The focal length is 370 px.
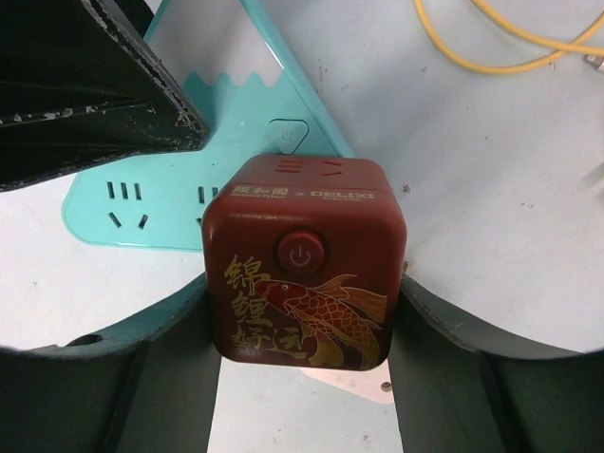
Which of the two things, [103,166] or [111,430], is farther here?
[103,166]

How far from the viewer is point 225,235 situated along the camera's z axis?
0.10 metres

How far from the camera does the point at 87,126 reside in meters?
0.11

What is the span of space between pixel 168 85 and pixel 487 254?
0.16 metres

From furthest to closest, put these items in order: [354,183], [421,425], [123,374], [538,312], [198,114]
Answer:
1. [538,312]
2. [198,114]
3. [354,183]
4. [421,425]
5. [123,374]

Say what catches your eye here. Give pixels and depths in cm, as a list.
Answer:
- red cube plug [303,235]: 9.8 cm

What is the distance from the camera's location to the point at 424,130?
0.580 ft

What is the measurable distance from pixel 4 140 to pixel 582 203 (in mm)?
229

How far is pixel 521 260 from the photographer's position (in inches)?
7.20

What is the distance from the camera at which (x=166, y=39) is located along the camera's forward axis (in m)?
0.14

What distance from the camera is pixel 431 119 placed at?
6.91 inches

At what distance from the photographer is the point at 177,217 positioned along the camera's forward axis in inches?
6.29

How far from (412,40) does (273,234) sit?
0.13 meters

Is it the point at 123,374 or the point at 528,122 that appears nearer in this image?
the point at 123,374

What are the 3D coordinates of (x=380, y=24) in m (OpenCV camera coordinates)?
(0.036, -0.094, 0.170)

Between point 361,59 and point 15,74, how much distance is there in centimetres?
13.5

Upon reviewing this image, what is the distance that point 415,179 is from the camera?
181 mm

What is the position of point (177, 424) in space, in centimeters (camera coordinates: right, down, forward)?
(-3.0, 4.8, 8.9)
